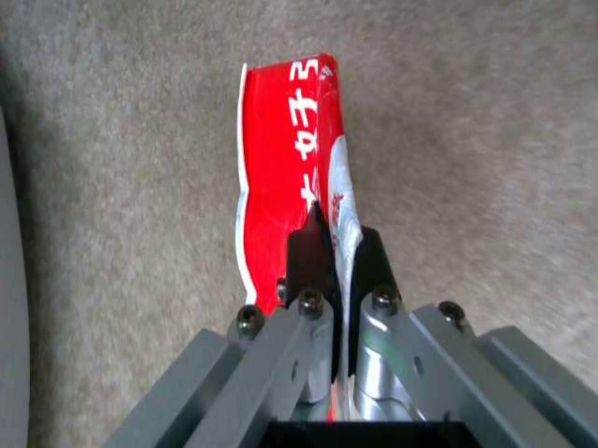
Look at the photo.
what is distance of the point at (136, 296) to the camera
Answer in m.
Roughly 0.185 metres
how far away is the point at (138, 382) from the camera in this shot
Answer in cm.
Roughly 18.8 centimetres
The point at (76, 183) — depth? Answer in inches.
Roughly 7.5 inches
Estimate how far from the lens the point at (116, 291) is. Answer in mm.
Roughly 188 millimetres
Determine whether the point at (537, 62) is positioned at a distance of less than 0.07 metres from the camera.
Nope
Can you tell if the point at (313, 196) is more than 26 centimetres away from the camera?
Nope
